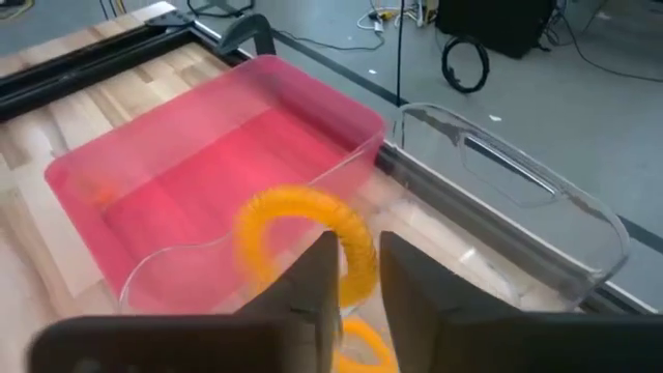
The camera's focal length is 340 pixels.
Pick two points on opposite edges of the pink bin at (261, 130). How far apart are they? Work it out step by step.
Physical span ~ 26.1 cm
Opposite edges: (84, 239), (353, 101)
Span in the image = sqrt((353 - 84)**2 + (239 - 101)**2) = 302 px
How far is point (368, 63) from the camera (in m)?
2.005
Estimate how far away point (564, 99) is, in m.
1.759
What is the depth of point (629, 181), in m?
1.422
